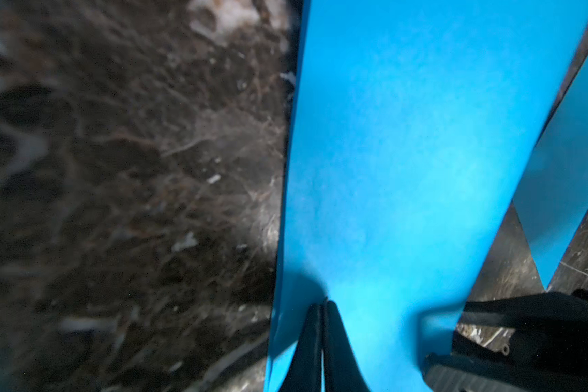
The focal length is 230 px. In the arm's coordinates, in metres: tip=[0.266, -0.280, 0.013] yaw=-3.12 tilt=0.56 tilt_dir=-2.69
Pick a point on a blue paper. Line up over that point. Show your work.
Blue paper: at (432, 70)
Where the gripper would land: (317, 309)
Error right in the image ≈ 0.030 m
Error up in the image ≈ 0.086 m
Image right, in the arm's axes = (cos(yaw), sin(yaw)) = (cos(-3.12), sin(-3.12)) = (-1.000, -0.022)
Image up, in the arm's axes = (-sin(yaw), cos(yaw)) = (0.022, -1.000)
Move = error right × image right + error up × image up = 0.030 × (-1.000, -0.022) + 0.086 × (0.022, -1.000) = (-0.028, -0.087) m
New position = tip + move = (0.266, -0.280) + (-0.028, -0.087) = (0.238, -0.367) m
Length of the move = √((-0.028)² + (-0.087)²) = 0.091 m
Lined up before moving (within 0.02 m)? 0.091 ≥ 0.02, so no
